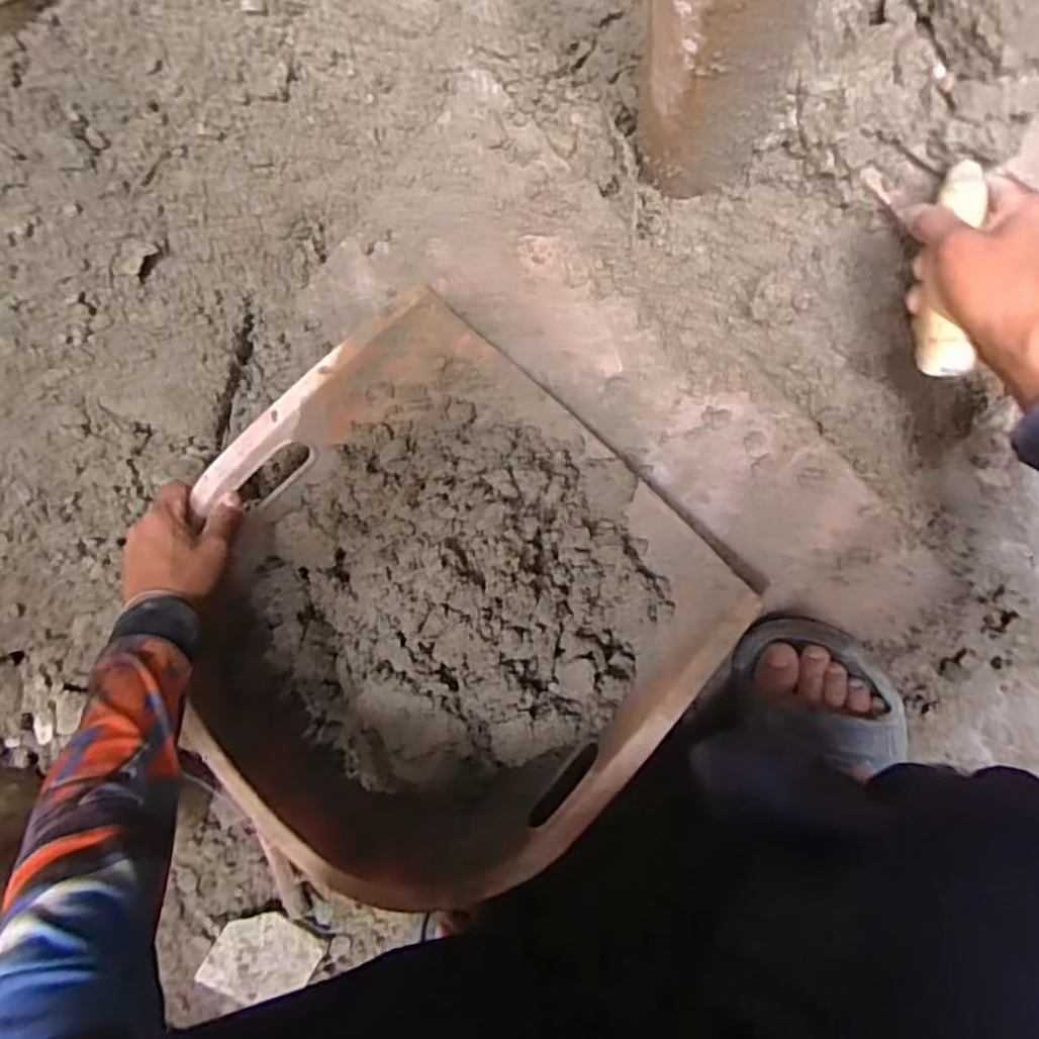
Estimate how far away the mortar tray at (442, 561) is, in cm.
56.8
